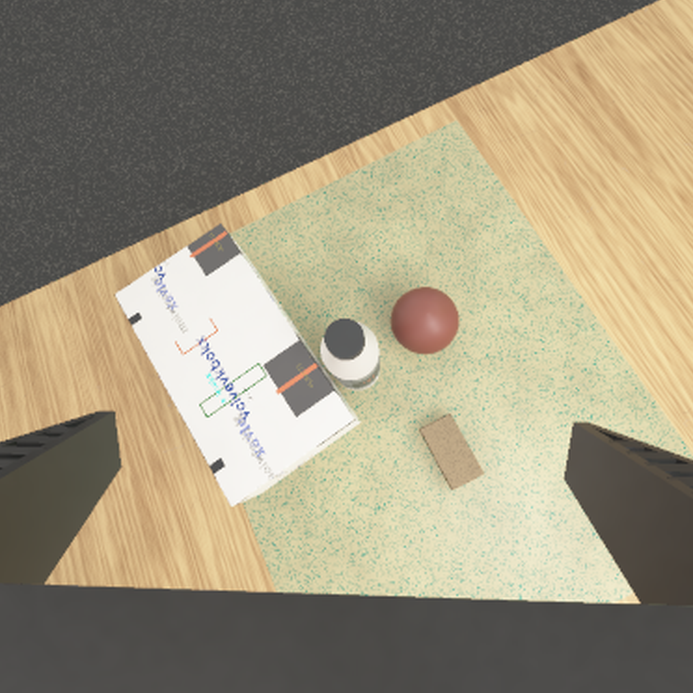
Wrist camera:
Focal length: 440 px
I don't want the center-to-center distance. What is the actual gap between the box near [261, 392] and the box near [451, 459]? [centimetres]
5.8

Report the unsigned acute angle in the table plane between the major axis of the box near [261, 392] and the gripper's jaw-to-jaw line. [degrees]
54

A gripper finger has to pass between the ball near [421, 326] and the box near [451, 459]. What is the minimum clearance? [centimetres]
6.0

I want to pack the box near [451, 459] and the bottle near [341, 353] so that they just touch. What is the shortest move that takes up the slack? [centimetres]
6.3

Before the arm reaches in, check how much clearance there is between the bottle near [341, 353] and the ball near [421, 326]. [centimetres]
2.2

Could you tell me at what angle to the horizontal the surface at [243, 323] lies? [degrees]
0

